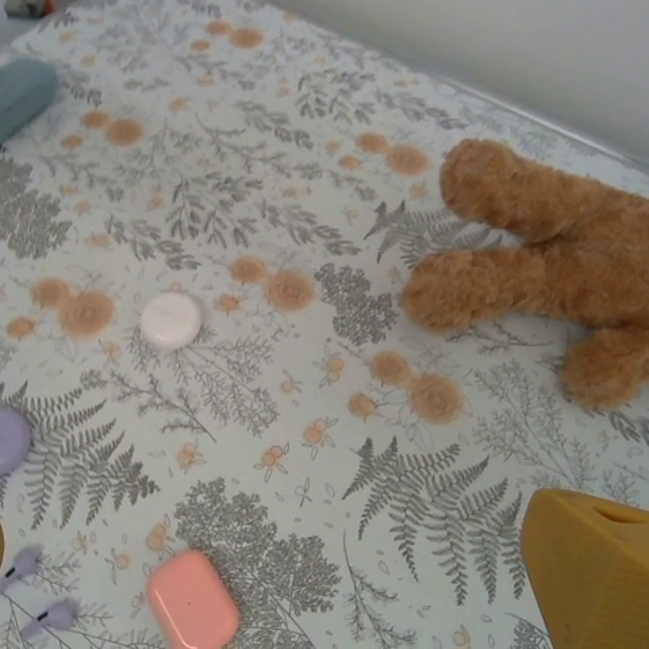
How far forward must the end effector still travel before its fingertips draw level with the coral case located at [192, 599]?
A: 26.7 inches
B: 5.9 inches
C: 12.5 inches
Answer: B
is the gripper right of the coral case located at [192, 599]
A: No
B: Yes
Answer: B
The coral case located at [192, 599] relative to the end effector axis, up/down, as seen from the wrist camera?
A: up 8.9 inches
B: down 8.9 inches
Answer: B
